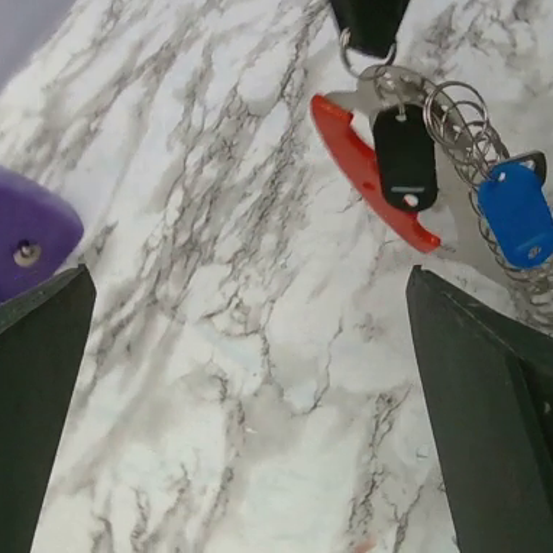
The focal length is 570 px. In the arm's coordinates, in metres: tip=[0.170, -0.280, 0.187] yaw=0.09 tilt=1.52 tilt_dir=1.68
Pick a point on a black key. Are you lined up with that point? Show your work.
Black key: at (403, 141)
Going straight down, the gripper lands at: (412, 441)
Error right in the image ≈ 0.040 m
Error up in the image ≈ 0.070 m
Image right, in the arm's axes = (cos(yaw), sin(yaw)) = (cos(0.09), sin(0.09)) = (0.996, 0.090)
Image up, in the arm's axes = (-sin(yaw), cos(yaw)) = (-0.090, 0.996)
Move = error right × image right + error up × image up = 0.040 × (0.996, 0.090) + 0.070 × (-0.090, 0.996) = (0.034, 0.073) m
New position = tip + move = (0.170, -0.280) + (0.034, 0.073) = (0.204, -0.207) m
Distance to move = √(0.034² + 0.073²) = 0.081 m
Lined up (within 0.02 m)? 0.081 ≥ 0.02, so no
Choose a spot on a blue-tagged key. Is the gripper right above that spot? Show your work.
Blue-tagged key: at (511, 201)
Going straight down, the gripper lands at: (412, 441)
Error right in the image ≈ 0.070 m
Error up in the image ≈ 0.051 m
Image right, in the arm's axes = (cos(yaw), sin(yaw)) = (cos(0.09), sin(0.09)) = (0.996, 0.090)
Image up, in the arm's axes = (-sin(yaw), cos(yaw)) = (-0.090, 0.996)
Move = error right × image right + error up × image up = 0.070 × (0.996, 0.090) + 0.051 × (-0.090, 0.996) = (0.065, 0.057) m
New position = tip + move = (0.170, -0.280) + (0.065, 0.057) = (0.235, -0.223) m
Distance to move = √(0.065² + 0.057²) = 0.086 m
Lined up (within 0.02 m)? 0.086 ≥ 0.02, so no
